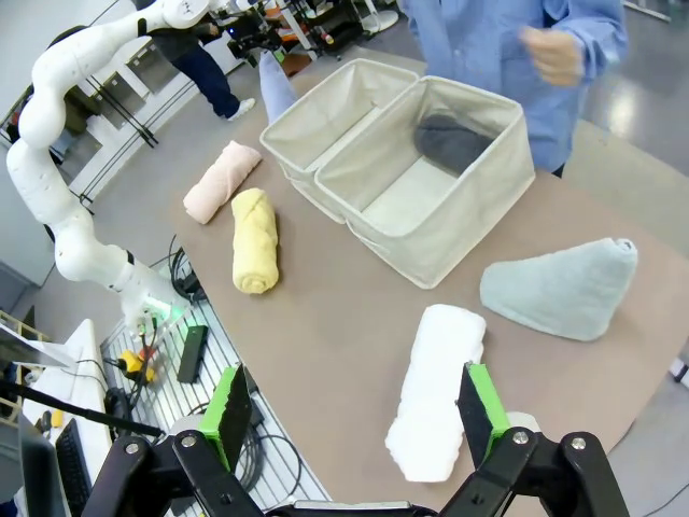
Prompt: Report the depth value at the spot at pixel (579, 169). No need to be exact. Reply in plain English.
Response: Estimated at 154 cm.

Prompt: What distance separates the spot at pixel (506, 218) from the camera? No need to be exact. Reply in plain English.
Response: About 58 cm.

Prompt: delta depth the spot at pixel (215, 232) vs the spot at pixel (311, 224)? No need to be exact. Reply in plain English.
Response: 13 cm more distance.

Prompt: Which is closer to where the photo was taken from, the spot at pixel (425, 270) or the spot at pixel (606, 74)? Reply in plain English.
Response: The spot at pixel (425, 270) is the nearer one.

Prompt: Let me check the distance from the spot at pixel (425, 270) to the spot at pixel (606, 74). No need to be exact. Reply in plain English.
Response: About 216 cm apart.

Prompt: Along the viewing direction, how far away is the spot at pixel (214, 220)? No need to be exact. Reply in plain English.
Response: Somewhere near 91 cm.

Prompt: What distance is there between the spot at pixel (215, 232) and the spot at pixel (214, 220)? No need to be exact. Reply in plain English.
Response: It comes to 4 cm.

